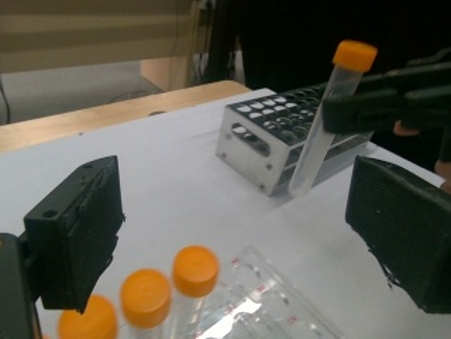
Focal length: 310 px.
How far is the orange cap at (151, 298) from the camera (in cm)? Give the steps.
Actual size ≈ 1.9 cm
Opposite edges: (121, 298), (169, 298)
Size in the image = 169 − 121 = 48 px
Distance = focal length × actual size ÷ size in the image = 310 × 1.9 ÷ 48 = 12.3 cm
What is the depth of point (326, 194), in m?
0.387
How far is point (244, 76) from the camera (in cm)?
160.1
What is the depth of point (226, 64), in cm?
156.9
